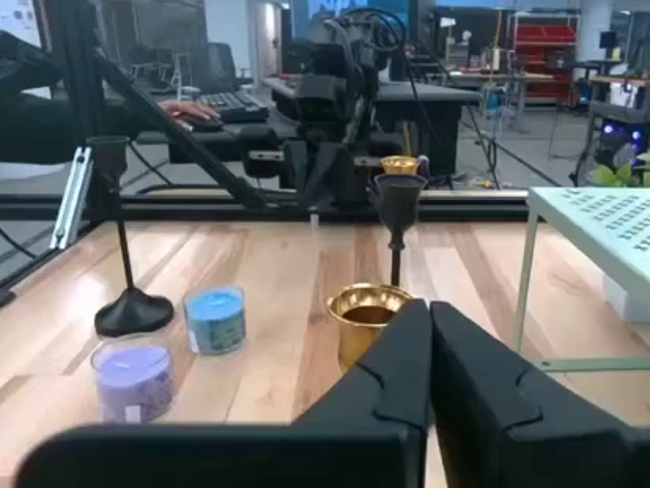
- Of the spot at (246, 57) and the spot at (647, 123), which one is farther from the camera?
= spot at (246, 57)
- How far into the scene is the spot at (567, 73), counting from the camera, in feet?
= 13.3
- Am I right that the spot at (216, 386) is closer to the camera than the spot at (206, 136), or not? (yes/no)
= yes
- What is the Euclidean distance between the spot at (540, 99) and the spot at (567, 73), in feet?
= 1.0
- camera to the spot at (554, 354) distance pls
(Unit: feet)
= 1.4
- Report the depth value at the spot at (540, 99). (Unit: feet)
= 13.6
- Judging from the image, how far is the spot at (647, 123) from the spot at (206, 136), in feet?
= 11.5
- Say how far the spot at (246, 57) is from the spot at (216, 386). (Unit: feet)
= 13.8
